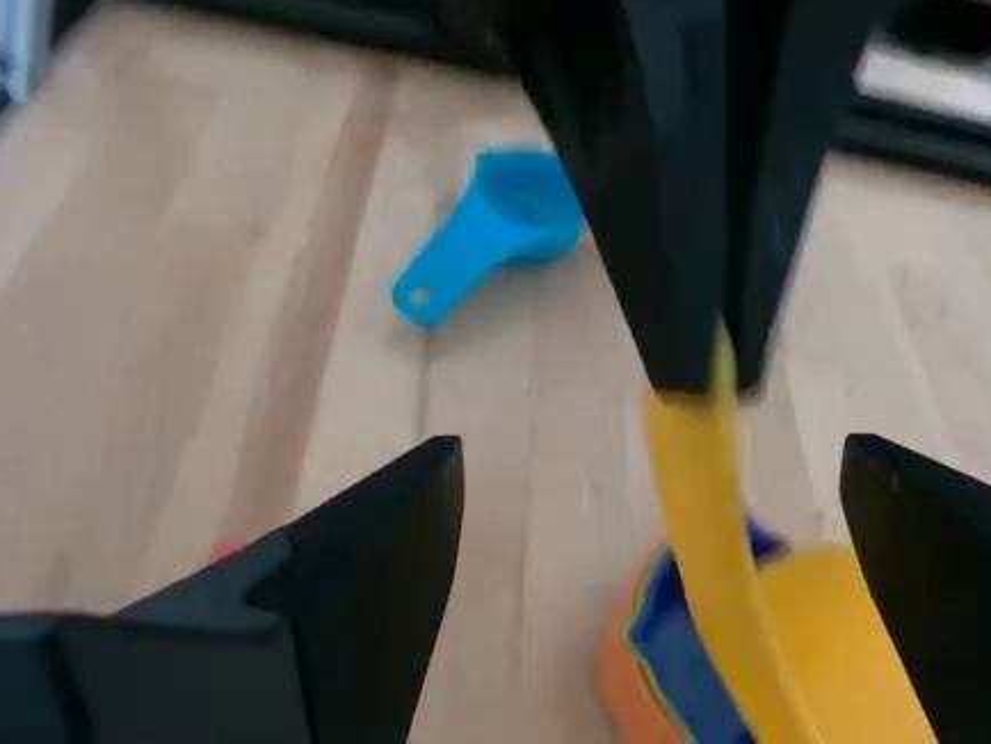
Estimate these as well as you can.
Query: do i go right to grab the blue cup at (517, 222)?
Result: Nope.
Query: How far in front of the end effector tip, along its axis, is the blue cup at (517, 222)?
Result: ~27.1 cm.
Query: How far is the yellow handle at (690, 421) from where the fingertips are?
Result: ~0.9 cm.
